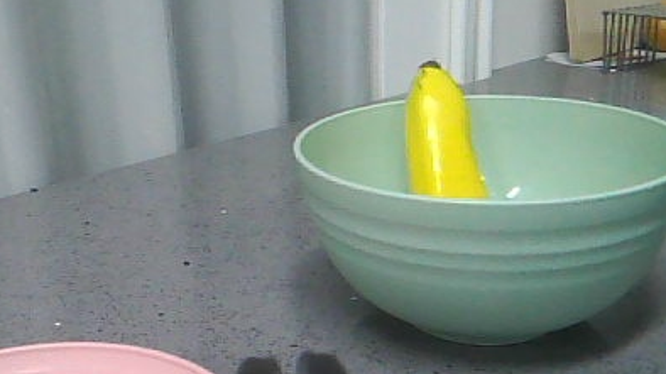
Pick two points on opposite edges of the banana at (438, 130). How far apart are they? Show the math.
Physical size ≈ 3.5 cm
Opposite edges: (407, 134), (469, 128)
Size in the image = √((469 - 407)² + (134 - 128)²) = 62 px
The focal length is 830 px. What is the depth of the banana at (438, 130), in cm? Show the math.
Distance = focal length × physical size / size in the image = 830 × 3.5 / 62 = 46.9 cm
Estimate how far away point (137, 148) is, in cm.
77.8
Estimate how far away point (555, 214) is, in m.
0.337
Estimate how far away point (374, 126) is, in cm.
49.8
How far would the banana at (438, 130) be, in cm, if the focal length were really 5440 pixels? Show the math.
Distance = focal length × physical size / size in the image = 5440 × 3.5 / 62 = 307.1 cm
